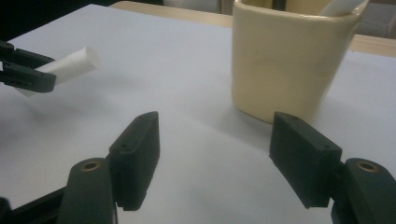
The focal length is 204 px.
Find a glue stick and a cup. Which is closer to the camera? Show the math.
Glue stick: pixel (70, 65), depth ≈ 21.4 cm
Cup: pixel (290, 61), depth ≈ 14.5 cm
Depths: 14.5 < 21.4
Closer to the camera: cup
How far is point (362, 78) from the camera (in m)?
0.246
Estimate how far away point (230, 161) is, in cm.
18.6
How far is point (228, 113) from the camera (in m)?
0.227
